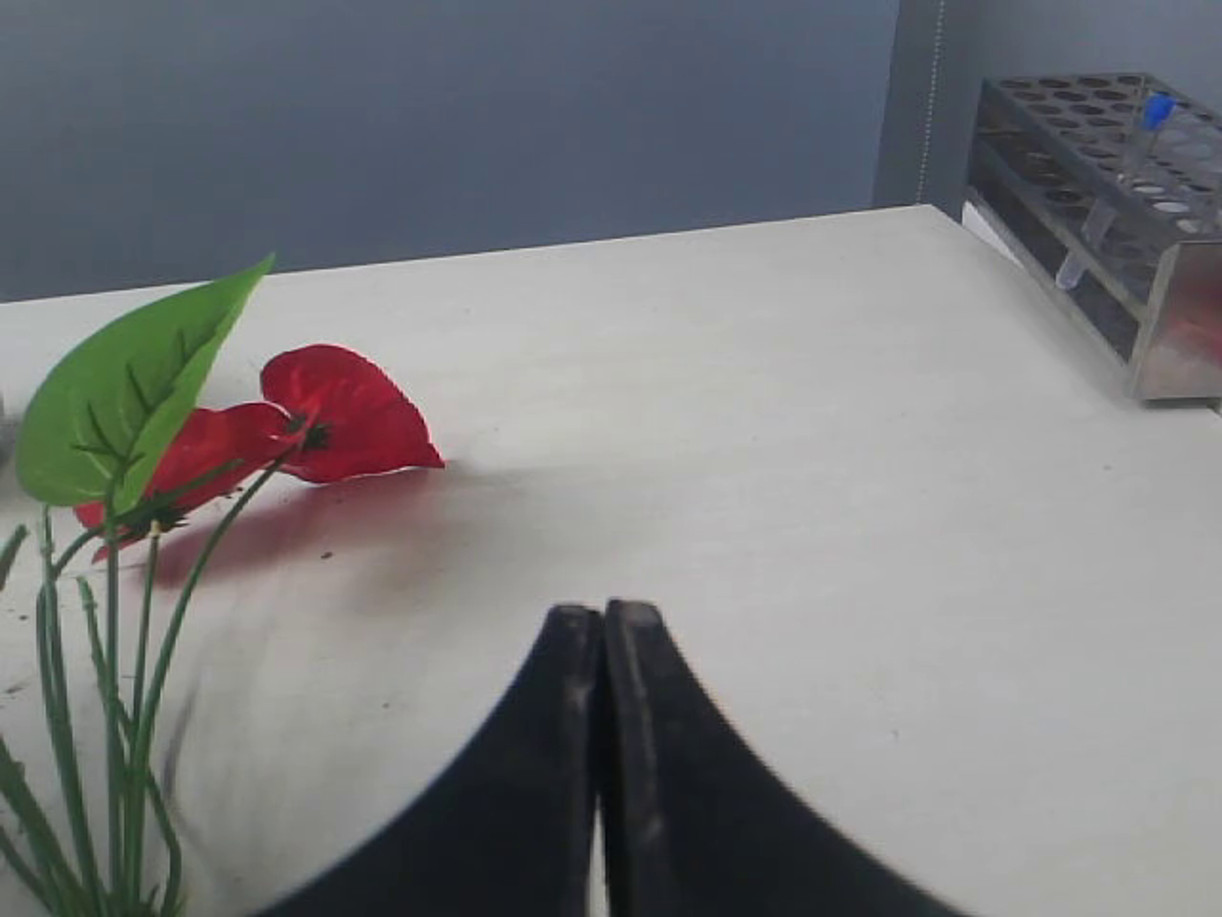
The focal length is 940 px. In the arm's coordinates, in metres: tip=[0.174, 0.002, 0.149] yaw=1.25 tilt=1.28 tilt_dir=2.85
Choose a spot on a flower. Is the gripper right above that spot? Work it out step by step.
Flower: pixel (325, 409)
Going straight down, the gripper lands: below the image
Gap right in the image ≈ -0.126 m
Gap up in the image ≈ 0.239 m
Image right, in the arm's axes = (cos(yaw), sin(yaw)) = (cos(1.25), sin(1.25)) = (0.315, 0.949)
Image up, in the arm's axes = (-sin(yaw), cos(yaw)) = (-0.949, 0.315)
Move = gap right × image right + gap up × image up = -0.126 × (0.315, 0.949) + 0.239 × (-0.949, 0.315) = (-0.267, -0.044) m
Target = tip + move = (0.174, 0.002) + (-0.267, -0.044) = (-0.093, -0.042) m
Distance to move = √((-0.267)² + (-0.044)²) = 0.271 m
Lined up (within 0.02 m)? 0.271 ≥ 0.02, so no
